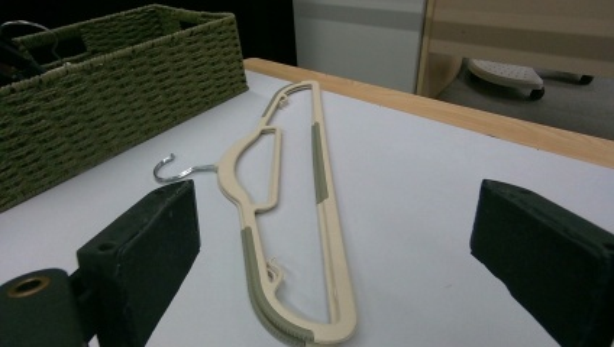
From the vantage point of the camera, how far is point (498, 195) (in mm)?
83

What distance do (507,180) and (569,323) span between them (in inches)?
11.40

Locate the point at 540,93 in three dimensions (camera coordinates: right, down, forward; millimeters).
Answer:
(1182, -405, 1574)

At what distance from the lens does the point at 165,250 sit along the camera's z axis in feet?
0.244

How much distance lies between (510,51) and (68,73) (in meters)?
1.407

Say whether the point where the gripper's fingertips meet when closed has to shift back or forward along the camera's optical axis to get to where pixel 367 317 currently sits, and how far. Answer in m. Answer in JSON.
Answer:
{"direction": "forward", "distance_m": 0.110}

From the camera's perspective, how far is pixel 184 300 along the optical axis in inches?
9.68

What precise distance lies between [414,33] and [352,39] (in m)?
0.309

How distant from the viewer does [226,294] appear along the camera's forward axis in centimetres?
24.7

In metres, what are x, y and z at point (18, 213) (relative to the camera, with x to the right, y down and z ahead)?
(-0.319, 0.044, 0.346)

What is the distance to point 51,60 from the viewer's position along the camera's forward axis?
535 mm

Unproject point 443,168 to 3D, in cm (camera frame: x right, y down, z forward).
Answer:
(14.8, -0.5, 33.8)

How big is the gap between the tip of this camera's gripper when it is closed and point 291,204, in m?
0.208

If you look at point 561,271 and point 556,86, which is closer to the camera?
point 561,271

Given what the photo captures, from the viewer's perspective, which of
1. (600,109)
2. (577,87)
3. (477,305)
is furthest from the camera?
(577,87)

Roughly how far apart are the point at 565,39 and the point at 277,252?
4.395 ft

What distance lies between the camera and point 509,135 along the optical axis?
0.407m

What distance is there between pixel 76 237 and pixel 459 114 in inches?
19.62

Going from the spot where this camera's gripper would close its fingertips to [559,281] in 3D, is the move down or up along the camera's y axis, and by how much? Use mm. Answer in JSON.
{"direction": "down", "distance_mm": 17}

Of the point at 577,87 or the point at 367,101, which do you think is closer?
the point at 367,101

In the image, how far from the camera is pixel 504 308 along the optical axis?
21.8 centimetres

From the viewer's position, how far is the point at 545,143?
0.387m

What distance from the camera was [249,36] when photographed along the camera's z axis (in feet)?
4.768

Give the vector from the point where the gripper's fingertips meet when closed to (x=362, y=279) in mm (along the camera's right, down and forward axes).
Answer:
(35, 77, 133)

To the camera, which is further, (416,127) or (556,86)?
(556,86)

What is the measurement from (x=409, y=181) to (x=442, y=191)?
1.32 inches

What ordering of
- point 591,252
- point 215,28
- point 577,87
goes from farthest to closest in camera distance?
point 577,87
point 215,28
point 591,252
